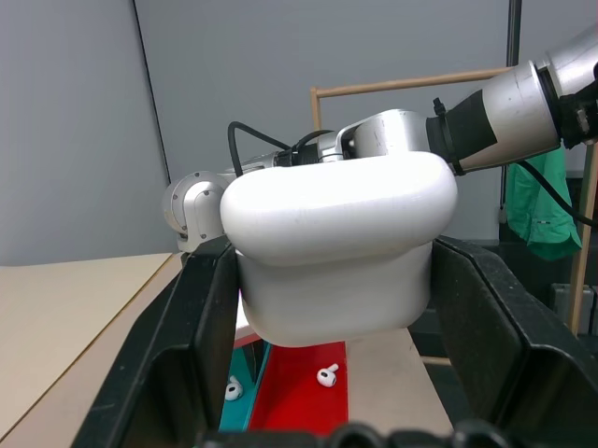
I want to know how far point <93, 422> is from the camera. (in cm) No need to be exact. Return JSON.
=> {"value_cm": 6}
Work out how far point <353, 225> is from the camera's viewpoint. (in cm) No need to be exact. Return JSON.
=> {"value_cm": 8}
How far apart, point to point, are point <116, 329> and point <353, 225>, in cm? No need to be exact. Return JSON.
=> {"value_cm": 50}
